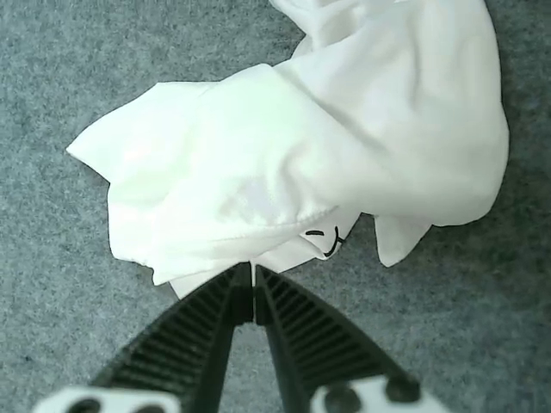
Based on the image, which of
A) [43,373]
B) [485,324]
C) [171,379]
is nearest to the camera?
[171,379]

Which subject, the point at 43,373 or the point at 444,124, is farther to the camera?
the point at 43,373

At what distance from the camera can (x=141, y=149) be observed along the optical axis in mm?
231

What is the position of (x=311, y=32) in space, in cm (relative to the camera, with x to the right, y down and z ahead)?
(1.8, -8.6, 19.0)

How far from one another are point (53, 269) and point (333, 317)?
0.771ft

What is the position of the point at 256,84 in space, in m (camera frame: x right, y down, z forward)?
(-0.009, -0.061, 0.194)

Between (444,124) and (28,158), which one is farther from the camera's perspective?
(28,158)

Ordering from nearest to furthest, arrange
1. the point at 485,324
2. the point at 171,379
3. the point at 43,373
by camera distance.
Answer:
the point at 171,379 → the point at 485,324 → the point at 43,373

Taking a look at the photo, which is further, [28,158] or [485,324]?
[28,158]

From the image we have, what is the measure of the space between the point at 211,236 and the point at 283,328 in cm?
11.1

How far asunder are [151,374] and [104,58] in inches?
9.55

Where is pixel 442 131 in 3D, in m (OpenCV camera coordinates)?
(0.078, -0.035, 0.181)

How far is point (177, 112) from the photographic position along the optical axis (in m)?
0.225

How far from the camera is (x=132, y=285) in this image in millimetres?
252

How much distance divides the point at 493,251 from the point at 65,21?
0.310m

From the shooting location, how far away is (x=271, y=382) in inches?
9.01

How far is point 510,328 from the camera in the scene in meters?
0.202

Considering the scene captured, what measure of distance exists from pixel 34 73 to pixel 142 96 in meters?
0.095

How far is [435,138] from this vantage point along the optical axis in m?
0.181

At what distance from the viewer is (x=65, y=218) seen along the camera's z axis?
0.265 m

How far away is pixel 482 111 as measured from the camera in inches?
7.11

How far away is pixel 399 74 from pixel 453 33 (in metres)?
0.031

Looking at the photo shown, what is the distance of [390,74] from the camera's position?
18.0 cm
